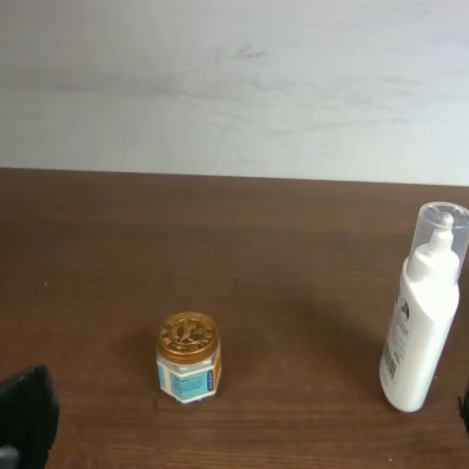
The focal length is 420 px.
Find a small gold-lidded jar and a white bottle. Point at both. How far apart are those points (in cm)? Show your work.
Small gold-lidded jar: pixel (189, 365), depth ~ 26.6 cm
White bottle: pixel (429, 293), depth ~ 23.9 cm
Difference in the image plane ~ 14.9 cm
Depth difference = 26.6 - 23.9 = 2.7 cm
Distance = sqrt(difference in the image plane**2 + depth difference**2) = sqrt(14.9**2 + 2.7**2) = 15.1 cm
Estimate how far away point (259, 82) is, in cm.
57.1
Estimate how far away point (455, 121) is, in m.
0.59
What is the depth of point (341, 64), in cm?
55.5
